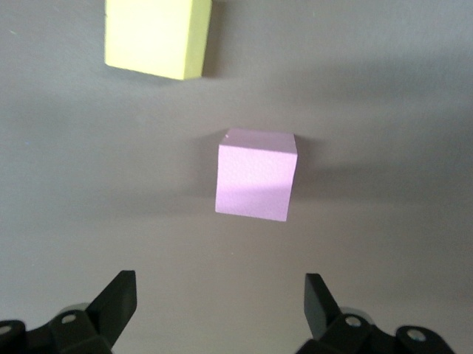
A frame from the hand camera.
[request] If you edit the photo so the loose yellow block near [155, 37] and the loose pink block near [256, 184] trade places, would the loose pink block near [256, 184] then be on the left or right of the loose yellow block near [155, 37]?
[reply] left
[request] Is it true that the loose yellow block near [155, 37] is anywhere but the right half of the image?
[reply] yes
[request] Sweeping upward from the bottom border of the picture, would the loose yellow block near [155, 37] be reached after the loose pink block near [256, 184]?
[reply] yes
